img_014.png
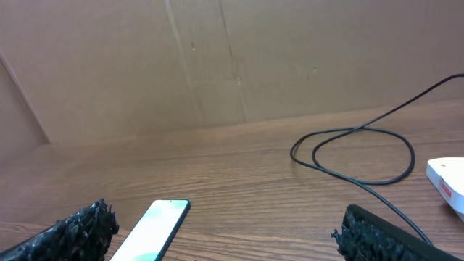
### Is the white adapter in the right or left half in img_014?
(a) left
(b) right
b

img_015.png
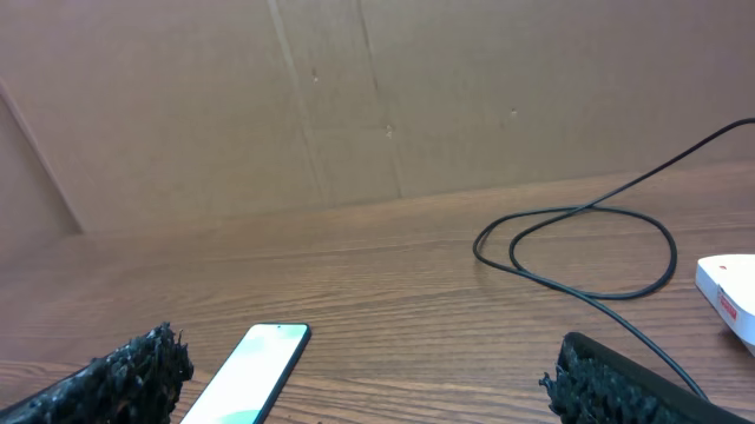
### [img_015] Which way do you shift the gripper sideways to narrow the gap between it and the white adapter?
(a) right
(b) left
a

